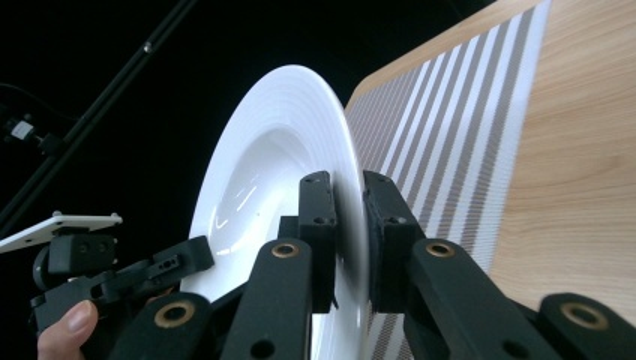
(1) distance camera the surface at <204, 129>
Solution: 106.9 centimeters
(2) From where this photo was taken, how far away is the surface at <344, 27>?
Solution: 122.5 centimeters
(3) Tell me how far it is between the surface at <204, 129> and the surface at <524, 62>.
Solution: 96.3 centimeters
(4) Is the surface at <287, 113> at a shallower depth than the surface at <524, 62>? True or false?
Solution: True
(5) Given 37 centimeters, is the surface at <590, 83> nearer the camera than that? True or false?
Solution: True
